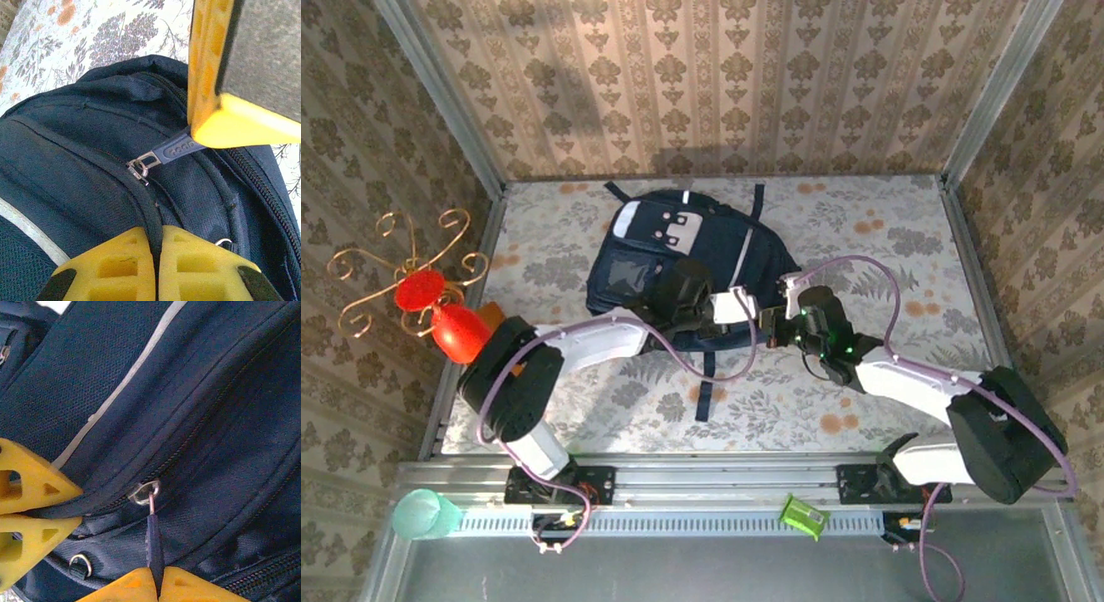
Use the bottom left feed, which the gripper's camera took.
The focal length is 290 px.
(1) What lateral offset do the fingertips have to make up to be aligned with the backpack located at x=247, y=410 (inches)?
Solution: About 1.6 in right, I think.
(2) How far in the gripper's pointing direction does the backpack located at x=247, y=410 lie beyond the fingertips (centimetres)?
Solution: 5.6 cm more.
